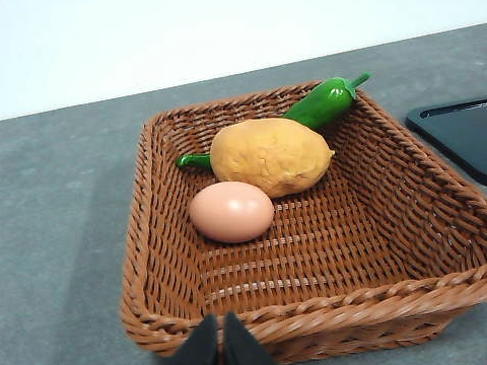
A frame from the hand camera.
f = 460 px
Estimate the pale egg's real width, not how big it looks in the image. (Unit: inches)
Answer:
2.3 inches
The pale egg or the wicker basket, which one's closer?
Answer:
The wicker basket
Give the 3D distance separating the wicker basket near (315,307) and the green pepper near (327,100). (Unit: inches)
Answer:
9.2 inches
